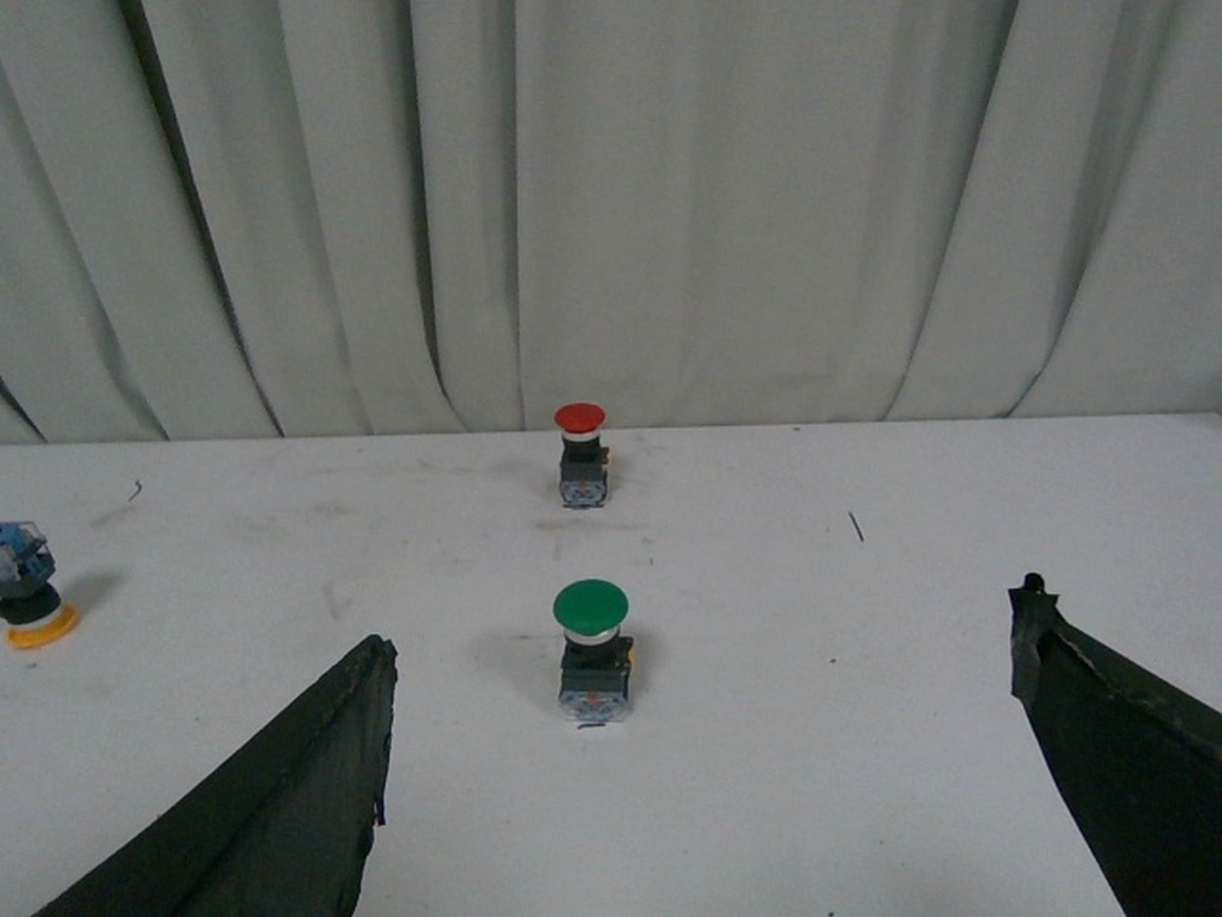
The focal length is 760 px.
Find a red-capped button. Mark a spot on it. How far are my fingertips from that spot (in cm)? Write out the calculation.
Where the fingertips would meet: pixel (671, 638), depth ≈ 10.0 cm
Red-capped button: pixel (579, 419), depth ≈ 57.1 cm
Ahead = object depth − fingertip depth = 57.1 − 10.0 = 47.1 cm
Right of the fingertips ≈ -3.2 cm
Down from the fingertips ≈ -5.9 cm
Total distance = √(ahead² + right² + down²) = √(47.1² + (-3.2)² + (-5.9)²) = 47.6 cm
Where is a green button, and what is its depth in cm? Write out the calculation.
Position in the image: (592, 606)
Edges: (554, 607), (627, 607)
Size in pixels = 627 − 554 = 73 px
Actual size ≈ 3.7 cm
Depth = focal length × actual size / size in pixels = 760 × 3.7 / 73 = 38.5 cm
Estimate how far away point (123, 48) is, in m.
0.53
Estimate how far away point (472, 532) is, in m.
0.58
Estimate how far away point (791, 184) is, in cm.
56.8
